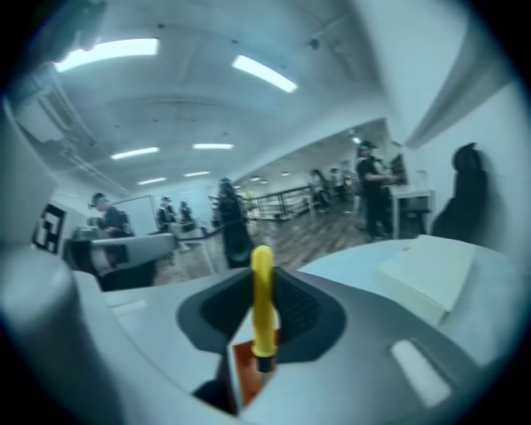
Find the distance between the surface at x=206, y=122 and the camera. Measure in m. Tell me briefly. About 2.96 m.
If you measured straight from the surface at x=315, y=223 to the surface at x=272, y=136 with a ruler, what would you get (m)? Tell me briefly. Approximately 3.00 m.
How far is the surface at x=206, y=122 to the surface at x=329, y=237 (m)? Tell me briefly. That's roughly 4.25 m.
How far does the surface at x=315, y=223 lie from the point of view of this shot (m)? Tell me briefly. Looks like 3.17 m.
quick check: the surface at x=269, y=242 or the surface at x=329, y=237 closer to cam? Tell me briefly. The surface at x=329, y=237 is nearer the lens.
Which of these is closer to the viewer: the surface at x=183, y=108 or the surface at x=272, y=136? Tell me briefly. The surface at x=183, y=108.
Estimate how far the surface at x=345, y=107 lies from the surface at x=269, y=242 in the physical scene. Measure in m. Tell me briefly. Around 3.46 m, point to point.
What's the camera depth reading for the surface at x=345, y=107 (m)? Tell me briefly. Roughly 2.03 m from the viewpoint.
